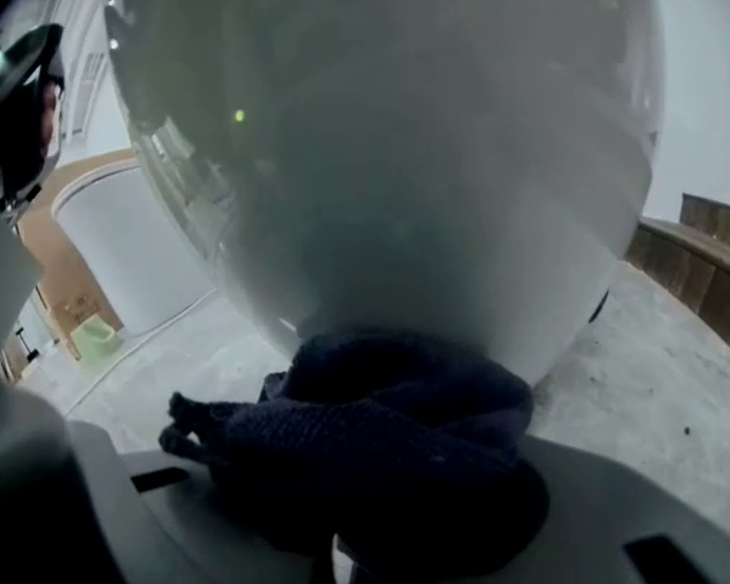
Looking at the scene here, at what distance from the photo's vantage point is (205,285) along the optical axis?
1.978ft

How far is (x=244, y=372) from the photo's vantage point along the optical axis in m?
0.262

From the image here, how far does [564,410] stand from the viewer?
123 mm

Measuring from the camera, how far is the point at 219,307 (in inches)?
19.17

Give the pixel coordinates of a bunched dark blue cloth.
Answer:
(391,434)

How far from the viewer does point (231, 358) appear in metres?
0.293

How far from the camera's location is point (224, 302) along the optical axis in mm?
503

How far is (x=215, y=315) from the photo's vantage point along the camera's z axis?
1.459 ft

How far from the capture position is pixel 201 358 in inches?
12.14
